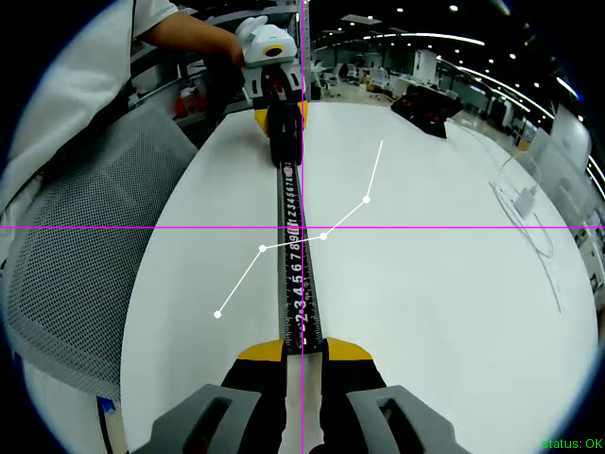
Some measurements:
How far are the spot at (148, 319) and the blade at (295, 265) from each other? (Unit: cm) Approximately 14.7cm.
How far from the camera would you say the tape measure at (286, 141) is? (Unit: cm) Maybe 23.4cm.
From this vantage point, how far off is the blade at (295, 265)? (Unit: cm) Somewhere near 15.7cm.
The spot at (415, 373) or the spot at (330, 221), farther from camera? I'd go with the spot at (330, 221).
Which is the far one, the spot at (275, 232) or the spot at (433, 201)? It's the spot at (433, 201).
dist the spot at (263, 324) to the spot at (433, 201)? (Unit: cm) Approximately 24.6cm.
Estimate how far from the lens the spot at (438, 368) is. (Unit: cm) Approximately 10.9cm.
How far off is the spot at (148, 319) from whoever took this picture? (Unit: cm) 13.0cm, roughly.
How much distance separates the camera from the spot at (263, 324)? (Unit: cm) 13.7cm or so.
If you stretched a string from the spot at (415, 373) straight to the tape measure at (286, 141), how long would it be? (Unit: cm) That's roughly 28.0cm.
